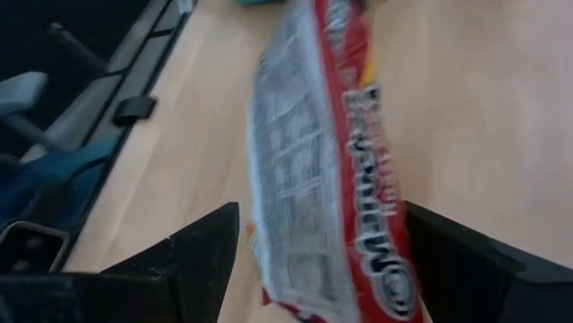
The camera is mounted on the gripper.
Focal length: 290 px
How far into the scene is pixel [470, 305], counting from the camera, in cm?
6.8

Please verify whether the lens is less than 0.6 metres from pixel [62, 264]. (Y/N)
Y.

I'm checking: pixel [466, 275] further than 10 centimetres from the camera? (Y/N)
N.

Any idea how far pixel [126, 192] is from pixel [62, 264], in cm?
7.5

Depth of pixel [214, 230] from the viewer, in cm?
8.0

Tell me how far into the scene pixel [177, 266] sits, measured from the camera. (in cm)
6.1

